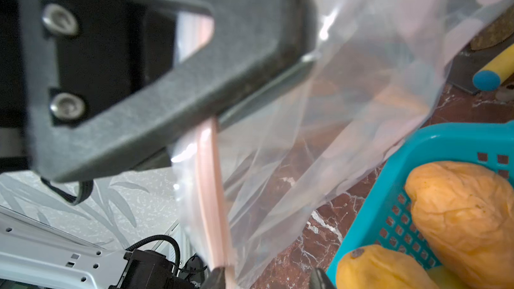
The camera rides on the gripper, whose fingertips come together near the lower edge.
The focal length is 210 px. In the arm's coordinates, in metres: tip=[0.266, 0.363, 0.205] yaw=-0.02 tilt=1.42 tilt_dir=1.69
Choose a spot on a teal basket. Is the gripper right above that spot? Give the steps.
Teal basket: at (504, 152)
Going straight down, the gripper lands at: (266, 276)
Offset right in the picture ≈ 0.131 m
Offset up in the picture ≈ 0.076 m
Picture right, in the arm's axes = (cos(yaw), sin(yaw)) = (cos(-0.02), sin(-0.02)) = (1.000, -0.020)
Picture up, in the arm's axes = (-sin(yaw), cos(yaw)) = (0.020, 1.000)
Move = offset right · picture right + offset up · picture up = 0.131 · (1.000, -0.020) + 0.076 · (0.020, 1.000) = (0.133, 0.073) m
Goal = tip + move = (0.266, 0.363) + (0.133, 0.073) = (0.399, 0.436) m
Length of the move = √(0.133² + 0.073²) = 0.152 m
Lined up (within 0.02 m)? 0.152 ≥ 0.02, so no
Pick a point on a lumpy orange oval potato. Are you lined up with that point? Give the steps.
Lumpy orange oval potato: at (468, 217)
Going straight down, the gripper lands at: (266, 276)
Offset right in the picture ≈ 0.088 m
Offset up in the picture ≈ 0.043 m
Picture right, in the arm's axes = (cos(yaw), sin(yaw)) = (cos(-0.02), sin(-0.02)) = (1.000, -0.020)
Picture up, in the arm's axes = (-sin(yaw), cos(yaw)) = (0.020, 1.000)
Move = offset right · picture right + offset up · picture up = 0.088 · (1.000, -0.020) + 0.043 · (0.020, 1.000) = (0.089, 0.041) m
Goal = tip + move = (0.266, 0.363) + (0.089, 0.041) = (0.355, 0.404) m
Length of the move = √(0.089² + 0.041²) = 0.098 m
Lined up (within 0.02 m)? 0.098 ≥ 0.02, so no
